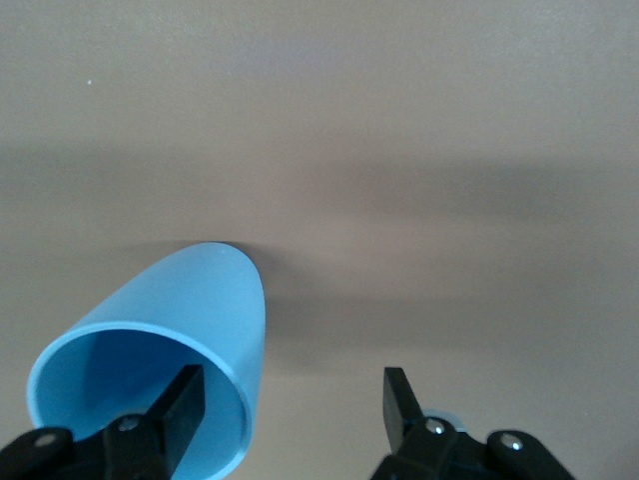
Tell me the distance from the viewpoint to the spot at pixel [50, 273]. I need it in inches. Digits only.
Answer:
9.1
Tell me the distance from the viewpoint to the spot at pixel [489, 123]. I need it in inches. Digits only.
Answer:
7.8
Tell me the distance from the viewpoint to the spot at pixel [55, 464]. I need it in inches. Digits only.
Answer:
3.8
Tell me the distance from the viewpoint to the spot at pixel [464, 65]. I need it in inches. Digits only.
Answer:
7.4
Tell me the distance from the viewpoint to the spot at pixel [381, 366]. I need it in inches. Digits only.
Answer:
10.0
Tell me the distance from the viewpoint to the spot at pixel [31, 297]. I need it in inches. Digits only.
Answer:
9.3
